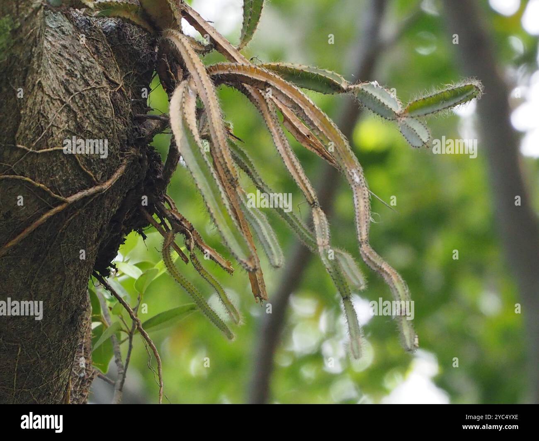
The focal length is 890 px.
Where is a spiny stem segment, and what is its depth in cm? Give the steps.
Location: (192, 288)
Endpoints: (163, 243), (229, 339)
Span in pixels = sqrt((229 - 163)^2 + (339 - 243)^2) = 116 px
True span: about 15.0 cm
Depth = focal length * true span / span in pixels = 890 * 15.0 / 116 = 115.1 cm
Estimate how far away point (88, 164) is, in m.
0.962
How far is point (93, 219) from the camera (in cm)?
99.5
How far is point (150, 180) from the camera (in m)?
1.085
